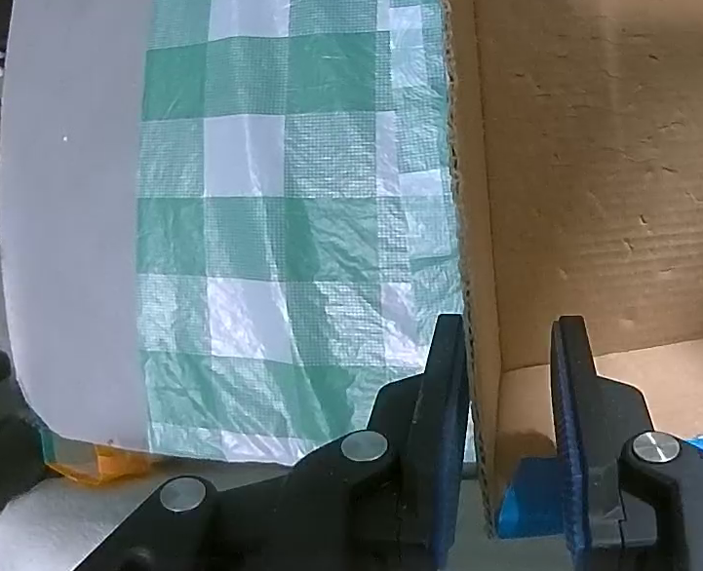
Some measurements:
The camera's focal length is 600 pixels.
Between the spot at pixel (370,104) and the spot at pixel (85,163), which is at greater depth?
The spot at pixel (85,163)
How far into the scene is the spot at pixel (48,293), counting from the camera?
Around 9.8 inches
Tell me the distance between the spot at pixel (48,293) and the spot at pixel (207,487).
Around 8.1 inches
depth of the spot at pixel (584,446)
Around 3.2 inches
